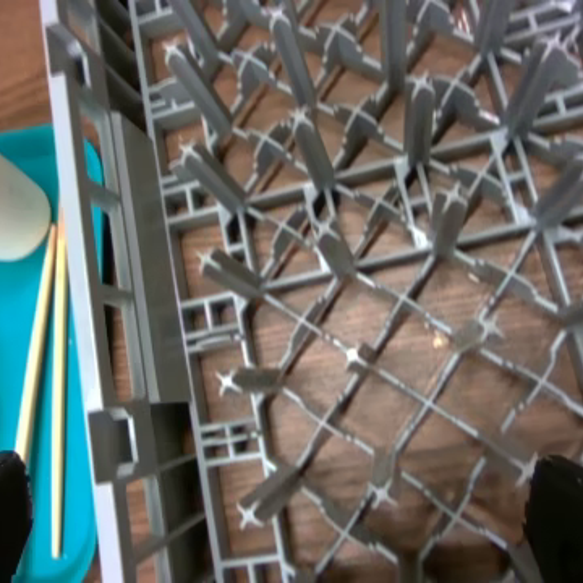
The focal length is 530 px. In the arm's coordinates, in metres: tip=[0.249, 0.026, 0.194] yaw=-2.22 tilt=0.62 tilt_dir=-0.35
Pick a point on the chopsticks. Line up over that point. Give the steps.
Chopsticks: pixel (34, 366)
Where the gripper would land: (354, 409)
Error right in the picture ≈ -0.197 m
Error up in the picture ≈ 0.023 m
Picture right, in the arm's axes = (cos(yaw), sin(yaw)) = (cos(-2.22), sin(-2.22)) = (-0.605, -0.797)
Picture up, in the arm's axes = (-sin(yaw), cos(yaw)) = (0.797, -0.605)
Move = error right * picture right + error up * picture up = -0.197 * (-0.605, -0.797) + 0.023 * (0.797, -0.605) = (0.138, 0.143) m
Goal = tip + move = (0.249, 0.026) + (0.138, 0.143) = (0.387, 0.169) m
Distance to move = sqrt(0.138^2 + 0.143^2) = 0.199 m
Already lined up (within 0.02 m)? 0.199 >= 0.02, so no
